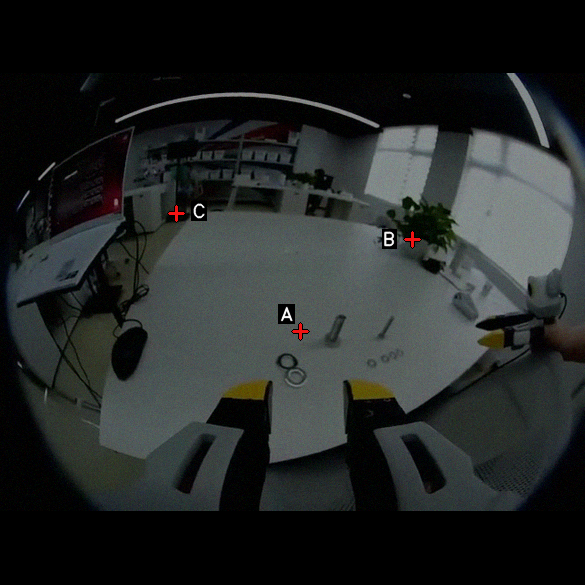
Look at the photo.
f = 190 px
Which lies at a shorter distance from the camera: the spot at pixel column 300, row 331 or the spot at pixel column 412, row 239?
the spot at pixel column 300, row 331
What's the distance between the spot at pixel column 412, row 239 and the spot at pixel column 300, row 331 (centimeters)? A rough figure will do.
approximately 87 centimeters
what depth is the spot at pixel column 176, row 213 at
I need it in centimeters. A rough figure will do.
approximately 301 centimeters
